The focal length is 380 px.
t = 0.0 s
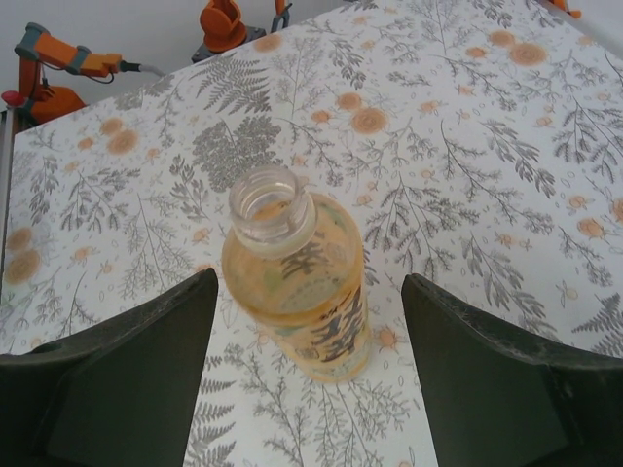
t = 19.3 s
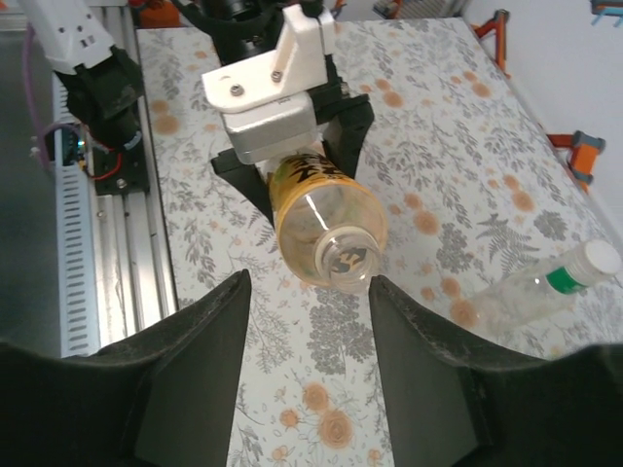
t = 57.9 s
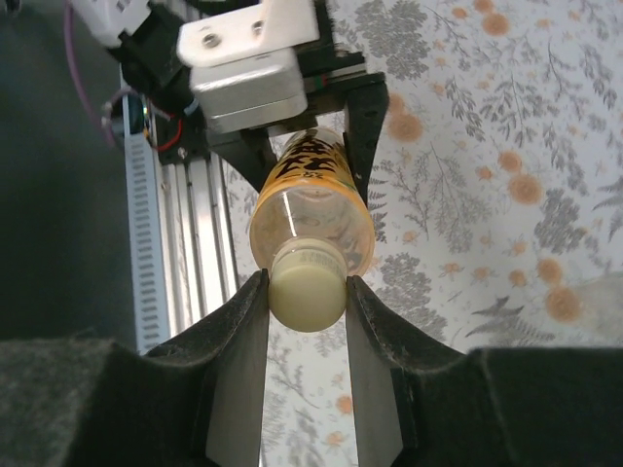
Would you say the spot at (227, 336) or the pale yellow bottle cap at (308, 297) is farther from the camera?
the pale yellow bottle cap at (308, 297)
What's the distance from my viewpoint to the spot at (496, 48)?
~548 millimetres
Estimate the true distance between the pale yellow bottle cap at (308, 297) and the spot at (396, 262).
~348 millimetres
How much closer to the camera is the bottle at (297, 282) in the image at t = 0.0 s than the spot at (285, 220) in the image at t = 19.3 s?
53 millimetres
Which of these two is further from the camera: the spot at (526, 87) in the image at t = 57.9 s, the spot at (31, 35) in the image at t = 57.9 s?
the spot at (31, 35) in the image at t = 57.9 s
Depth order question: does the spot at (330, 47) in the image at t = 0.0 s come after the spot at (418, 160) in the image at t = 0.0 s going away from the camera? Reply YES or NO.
YES
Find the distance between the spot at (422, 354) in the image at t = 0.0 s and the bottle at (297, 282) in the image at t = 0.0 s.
~51 millimetres
